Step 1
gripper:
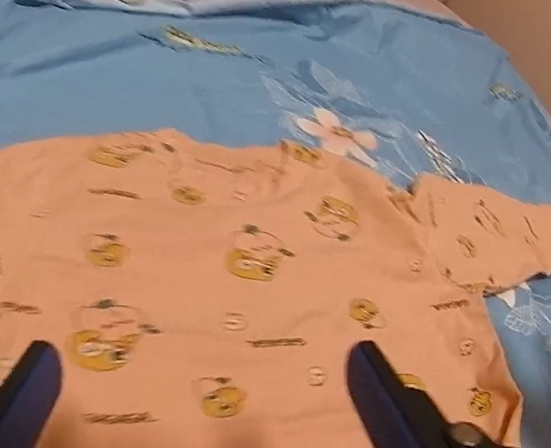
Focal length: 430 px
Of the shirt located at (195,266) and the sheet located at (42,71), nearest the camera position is the shirt.
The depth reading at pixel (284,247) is 29.7 cm.
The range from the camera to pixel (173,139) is 34.2 cm.
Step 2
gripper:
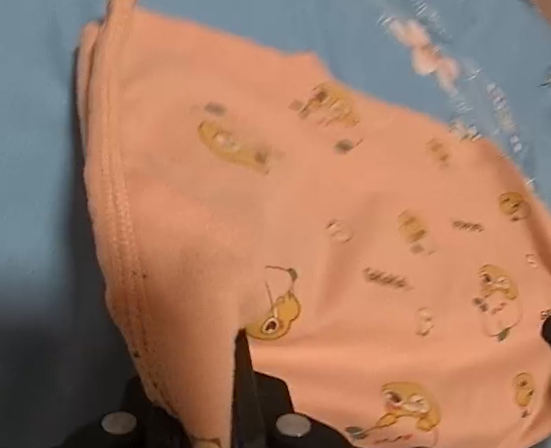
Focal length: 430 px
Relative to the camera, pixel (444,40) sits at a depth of 45.3 cm.
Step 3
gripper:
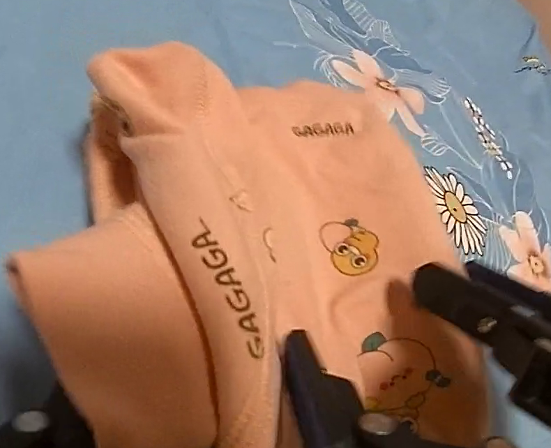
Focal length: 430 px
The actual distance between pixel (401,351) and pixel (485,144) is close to 29.5 cm.
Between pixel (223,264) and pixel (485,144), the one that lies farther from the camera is pixel (485,144).
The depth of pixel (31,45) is 19.8 cm.
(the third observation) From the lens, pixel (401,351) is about 16.2 cm away.
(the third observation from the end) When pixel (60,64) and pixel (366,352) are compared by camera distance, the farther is pixel (60,64).
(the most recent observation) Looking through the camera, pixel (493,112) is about 44.4 cm away.
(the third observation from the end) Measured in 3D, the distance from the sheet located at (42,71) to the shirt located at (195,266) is 26.7 cm.
